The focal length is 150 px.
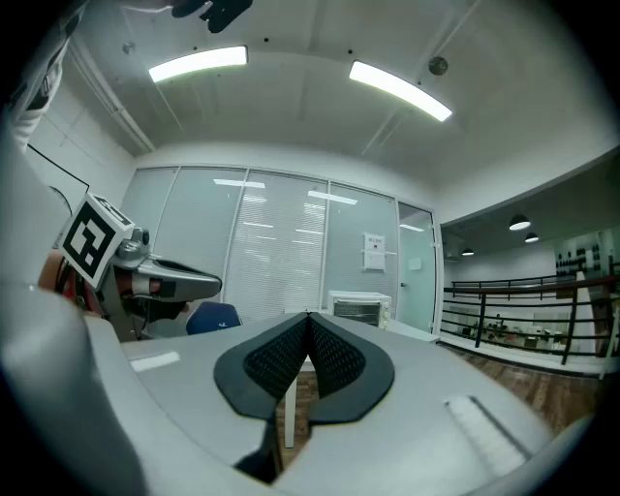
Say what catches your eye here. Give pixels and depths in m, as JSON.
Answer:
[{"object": "oven", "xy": [359, 308], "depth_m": 1.089}]

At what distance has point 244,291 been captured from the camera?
1.438 metres

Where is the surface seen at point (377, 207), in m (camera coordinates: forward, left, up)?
(1.934, -0.939, 0.488)

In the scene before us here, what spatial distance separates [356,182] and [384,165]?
71.4cm

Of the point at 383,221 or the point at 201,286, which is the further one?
the point at 383,221

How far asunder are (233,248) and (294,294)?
0.833 m

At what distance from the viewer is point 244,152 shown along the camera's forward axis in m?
1.712

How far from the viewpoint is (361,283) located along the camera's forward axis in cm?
169.1

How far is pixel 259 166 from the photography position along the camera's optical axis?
1.720 m

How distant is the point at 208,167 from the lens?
1.588 meters

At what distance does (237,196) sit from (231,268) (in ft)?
2.828

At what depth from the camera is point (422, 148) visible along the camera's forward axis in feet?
6.982

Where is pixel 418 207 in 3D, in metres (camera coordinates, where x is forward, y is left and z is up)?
(2.095, -1.797, 0.578)

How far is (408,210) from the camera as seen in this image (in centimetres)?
209.1

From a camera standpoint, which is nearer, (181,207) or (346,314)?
(346,314)

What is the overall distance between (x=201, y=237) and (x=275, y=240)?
0.887 meters

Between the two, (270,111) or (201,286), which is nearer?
(201,286)

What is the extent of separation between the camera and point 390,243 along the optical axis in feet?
6.111
